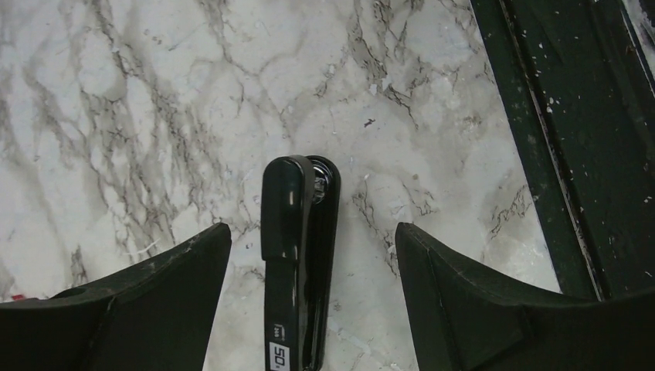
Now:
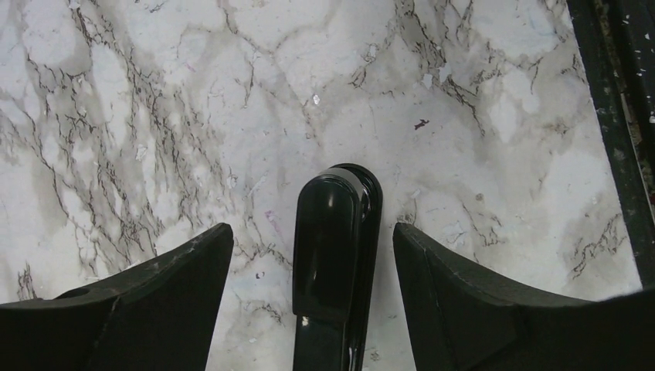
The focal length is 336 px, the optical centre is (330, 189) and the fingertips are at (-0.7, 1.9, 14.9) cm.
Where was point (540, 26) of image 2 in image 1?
[458, 42]
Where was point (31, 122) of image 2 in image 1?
[83, 137]
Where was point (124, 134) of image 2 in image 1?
[149, 142]
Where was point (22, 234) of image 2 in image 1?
[74, 222]
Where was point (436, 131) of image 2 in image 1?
[381, 127]
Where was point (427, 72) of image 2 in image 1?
[373, 82]
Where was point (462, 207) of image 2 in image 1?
[402, 185]
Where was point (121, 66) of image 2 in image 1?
[147, 91]
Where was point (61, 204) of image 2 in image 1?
[103, 198]
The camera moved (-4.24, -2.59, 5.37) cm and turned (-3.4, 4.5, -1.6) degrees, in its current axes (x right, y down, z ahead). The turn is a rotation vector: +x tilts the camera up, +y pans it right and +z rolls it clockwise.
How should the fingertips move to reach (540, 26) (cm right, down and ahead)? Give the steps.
Match in image 1: (458, 42)
Lens distortion: small
Without the rotation = (458, 42) rotated by (3.4, -4.5, 1.6) degrees = (436, 25)
Parallax in x = 436 - 540 = -104 px
Pixels from centre = 436 - 330 = 106 px
Depth = (focal length * move right - pixels from centre * move ahead) / parallax = (336 * (-4.24) - 106 * 5.37) / (-104) = (-1424.64 - 569.22) / (-104) = -1993.86 / (-104) = 19.2 cm
Right of the camera ≈ 12.2 cm
Down from the camera ≈ -9.4 cm
Offset = (right, down, depth) - fingertips = (12.2, -9.4, 19.2) - (-0.7, 1.9, 14.9) = (12.9, -11.3, 4.3) cm
Between the fingers? no
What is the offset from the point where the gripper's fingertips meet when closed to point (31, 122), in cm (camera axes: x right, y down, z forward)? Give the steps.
Match in image 1: (83, 137)
Lens distortion: small
Without the rotation = (83, 137) rotated by (3.4, -4.5, 1.6) degrees = (38, 104)
Parallax in y = 104 - 122 = -18 px
Pixels from centre = 104 - 189 = -85 px
Depth = (focal length * move down - pixels from centre * move ahead) / parallax = (336 * (-2.59) - (-85) * 5.37) / (-18) = (-870.24 - (-456.45)) / (-18) = -413.79 / (-18) = 23.0 cm
Right of the camera ≈ -20.8 cm
Down from the camera ≈ -4.6 cm
Offset = (right, down, depth) - fingertips = (-20.8, -4.6, 23.0) - (-0.7, 1.9, 14.9) = (-20.1, -6.5, 8.1) cm
Between the fingers? no
